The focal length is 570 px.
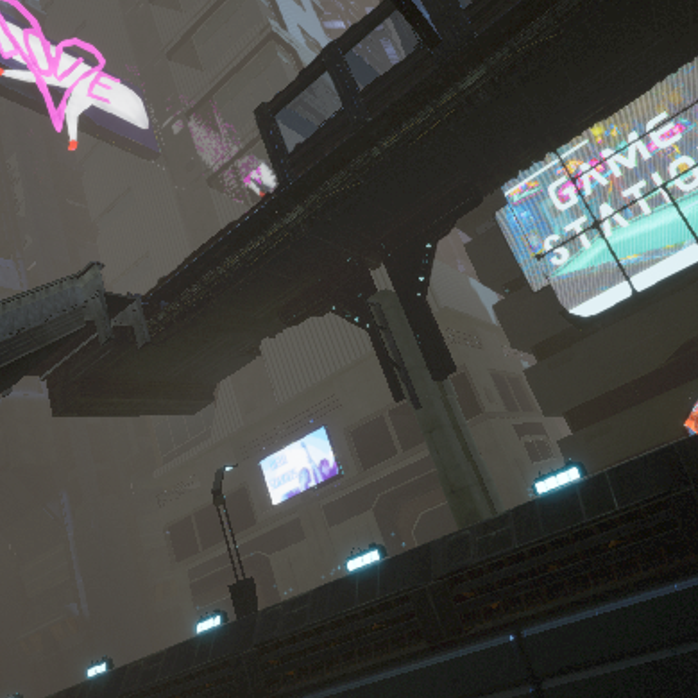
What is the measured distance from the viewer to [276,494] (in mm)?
34080

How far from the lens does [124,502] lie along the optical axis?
152 feet

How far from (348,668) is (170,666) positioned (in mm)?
6260

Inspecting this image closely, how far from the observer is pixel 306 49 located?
140 ft

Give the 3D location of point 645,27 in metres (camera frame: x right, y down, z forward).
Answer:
(7.20, -7.78, 13.15)

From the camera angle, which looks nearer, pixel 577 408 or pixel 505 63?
pixel 505 63

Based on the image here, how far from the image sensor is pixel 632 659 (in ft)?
32.2

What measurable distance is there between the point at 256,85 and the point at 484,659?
1510 inches

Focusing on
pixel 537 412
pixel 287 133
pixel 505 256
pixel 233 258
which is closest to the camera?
pixel 233 258

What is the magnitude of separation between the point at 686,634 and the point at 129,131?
1727 inches

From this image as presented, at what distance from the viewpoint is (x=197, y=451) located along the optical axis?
38532mm

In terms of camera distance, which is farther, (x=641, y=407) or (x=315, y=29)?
(x=315, y=29)

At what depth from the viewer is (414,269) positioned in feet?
56.8

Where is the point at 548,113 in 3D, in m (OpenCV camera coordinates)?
(5.48, -6.41, 15.07)

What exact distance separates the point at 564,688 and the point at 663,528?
11.5 feet

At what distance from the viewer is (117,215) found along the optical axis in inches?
1835

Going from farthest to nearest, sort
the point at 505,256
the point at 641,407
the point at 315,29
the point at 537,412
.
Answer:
the point at 315,29
the point at 537,412
the point at 505,256
the point at 641,407

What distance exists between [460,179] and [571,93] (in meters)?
3.73

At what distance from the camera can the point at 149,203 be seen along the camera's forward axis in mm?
43999

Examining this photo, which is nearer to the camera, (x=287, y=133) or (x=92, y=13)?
(x=287, y=133)

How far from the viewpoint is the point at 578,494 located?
1147 centimetres

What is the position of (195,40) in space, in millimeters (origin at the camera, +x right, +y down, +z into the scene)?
(-11122, -23001, 43827)

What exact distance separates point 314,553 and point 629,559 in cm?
2395
